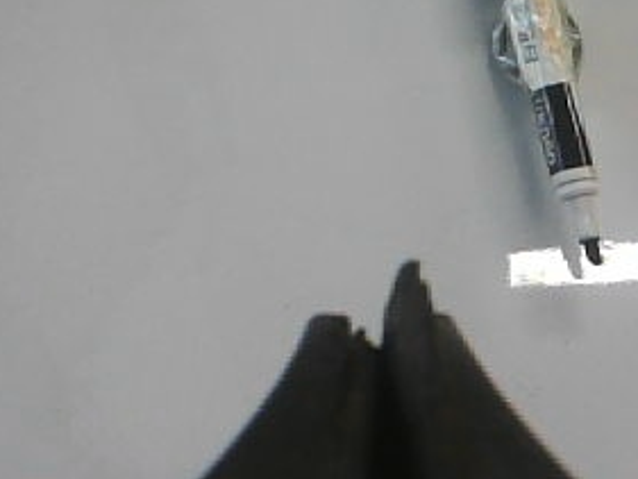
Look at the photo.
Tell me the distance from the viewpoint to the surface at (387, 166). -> Roughly 38.0 cm
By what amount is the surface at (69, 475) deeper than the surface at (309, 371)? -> Roughly 26.7 cm
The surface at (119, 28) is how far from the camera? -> Roughly 40.0 cm
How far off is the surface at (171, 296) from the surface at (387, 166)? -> Roughly 8.5 cm
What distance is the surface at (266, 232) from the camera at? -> Roughly 38.3 cm
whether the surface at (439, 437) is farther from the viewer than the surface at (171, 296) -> No
